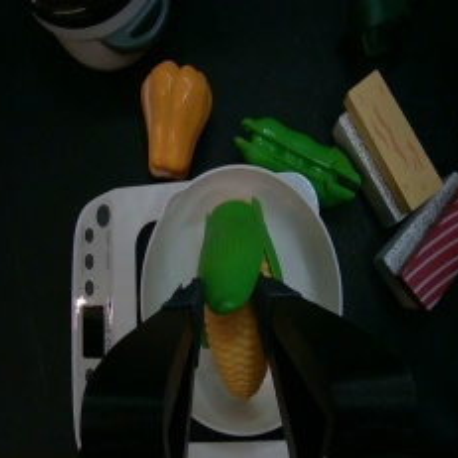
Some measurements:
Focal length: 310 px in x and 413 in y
Operator: For my lab report, what is the width of the yellow bell pepper in cm? No need to be exact.
Robot: 5 cm
Operator: What's the distance to the yellow bell pepper from the camera position in cm? No need to be exact.
Robot: 23 cm
